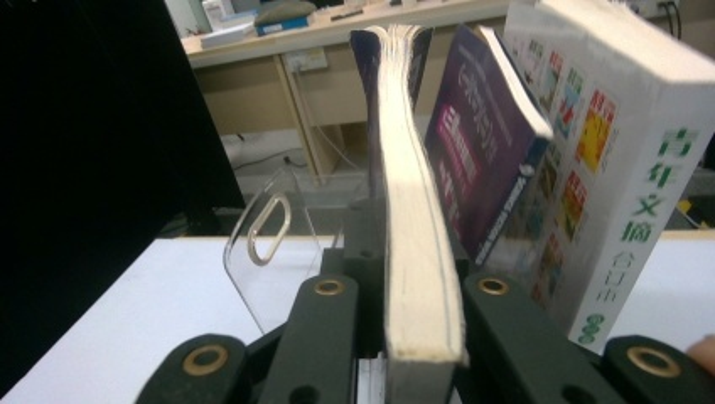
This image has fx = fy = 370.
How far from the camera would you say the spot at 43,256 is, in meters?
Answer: 1.162
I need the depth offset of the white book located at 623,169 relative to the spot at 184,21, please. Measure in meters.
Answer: -4.101
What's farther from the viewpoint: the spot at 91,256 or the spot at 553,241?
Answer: spot at 91,256
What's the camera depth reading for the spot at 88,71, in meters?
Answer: 1.237
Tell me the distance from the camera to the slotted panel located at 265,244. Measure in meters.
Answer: 0.359
